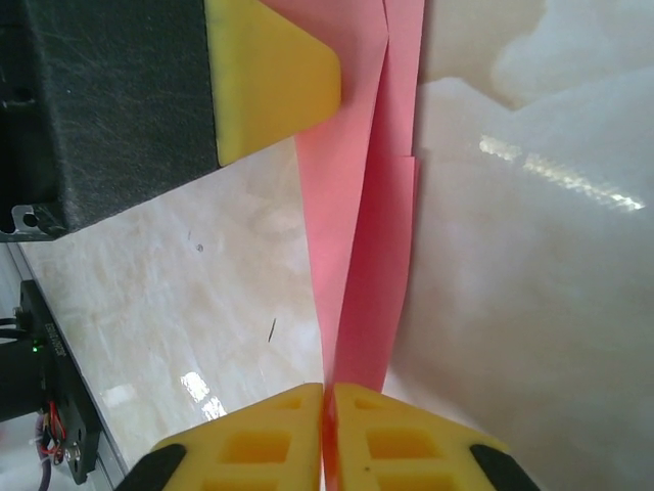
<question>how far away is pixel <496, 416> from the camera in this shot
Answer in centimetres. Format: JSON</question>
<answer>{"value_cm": 9.1}</answer>
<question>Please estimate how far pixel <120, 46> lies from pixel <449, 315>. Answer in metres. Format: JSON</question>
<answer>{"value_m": 0.086}</answer>
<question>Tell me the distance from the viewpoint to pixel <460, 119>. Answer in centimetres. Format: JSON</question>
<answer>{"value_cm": 9.2}</answer>
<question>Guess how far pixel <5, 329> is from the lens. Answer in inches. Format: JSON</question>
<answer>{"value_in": 12.6}</answer>
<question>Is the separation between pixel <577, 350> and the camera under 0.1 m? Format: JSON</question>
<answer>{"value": true}</answer>
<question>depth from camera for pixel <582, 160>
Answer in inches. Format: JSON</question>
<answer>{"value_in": 3.0}</answer>
